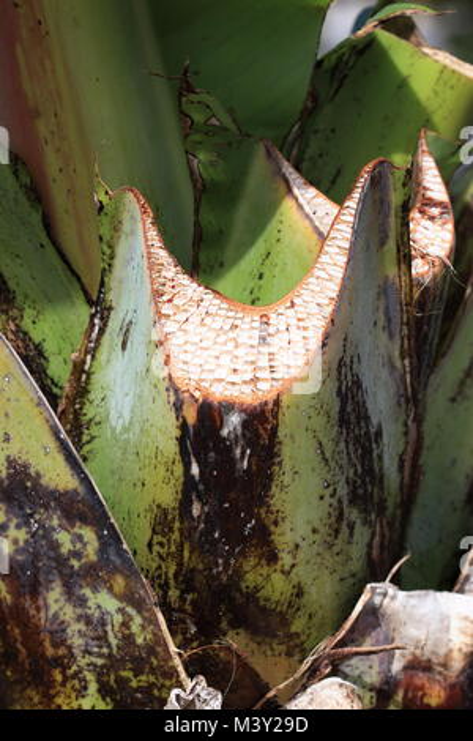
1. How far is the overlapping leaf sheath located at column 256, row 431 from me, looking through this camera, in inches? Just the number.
35.3
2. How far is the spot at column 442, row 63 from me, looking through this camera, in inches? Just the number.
47.3
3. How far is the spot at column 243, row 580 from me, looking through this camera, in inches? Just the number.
36.5
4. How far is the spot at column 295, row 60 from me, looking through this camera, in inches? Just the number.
47.4
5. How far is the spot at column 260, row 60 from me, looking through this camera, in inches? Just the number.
47.1
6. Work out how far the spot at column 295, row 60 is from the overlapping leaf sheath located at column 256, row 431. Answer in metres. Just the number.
0.406
